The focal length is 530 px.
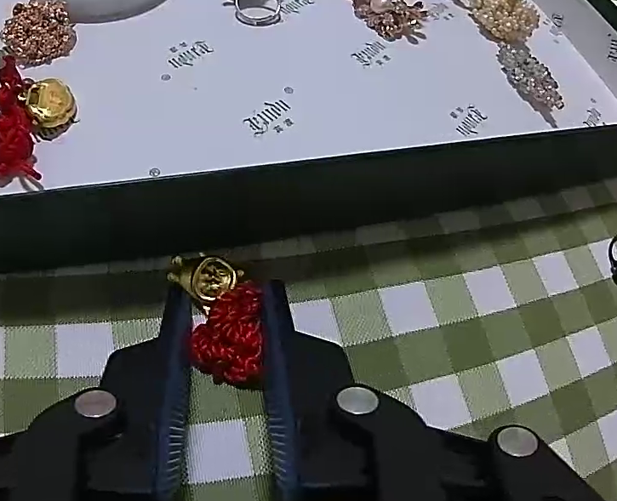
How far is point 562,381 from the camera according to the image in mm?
141

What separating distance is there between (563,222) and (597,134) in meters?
0.037

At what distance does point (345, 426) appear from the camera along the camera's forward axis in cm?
8.0

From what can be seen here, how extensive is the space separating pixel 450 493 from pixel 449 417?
60 millimetres

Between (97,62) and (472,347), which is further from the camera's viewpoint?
(97,62)

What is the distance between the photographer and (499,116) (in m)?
0.196

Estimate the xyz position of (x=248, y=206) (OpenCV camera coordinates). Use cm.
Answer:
(-1.4, -1.1, 12.5)

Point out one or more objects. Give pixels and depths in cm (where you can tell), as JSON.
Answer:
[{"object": "red knot charm", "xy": [13, 136], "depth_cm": 13.5}, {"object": "ring", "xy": [257, 6]}, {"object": "dark green tray", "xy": [51, 238], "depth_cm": 11.4}, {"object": "gold bead", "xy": [230, 336], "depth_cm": 12.5}]

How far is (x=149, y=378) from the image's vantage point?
0.291ft

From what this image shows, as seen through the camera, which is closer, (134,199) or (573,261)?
(134,199)

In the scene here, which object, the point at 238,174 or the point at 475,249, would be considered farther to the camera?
the point at 475,249

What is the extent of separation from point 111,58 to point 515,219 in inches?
6.15

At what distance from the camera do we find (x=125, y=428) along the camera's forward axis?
77 millimetres

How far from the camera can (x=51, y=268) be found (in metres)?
0.128

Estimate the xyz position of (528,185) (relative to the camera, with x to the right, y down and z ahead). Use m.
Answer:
(0.076, -0.020, 0.168)

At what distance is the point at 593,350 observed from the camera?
149 mm

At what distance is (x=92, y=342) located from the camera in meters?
0.122

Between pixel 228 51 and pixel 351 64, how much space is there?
4.9 cm
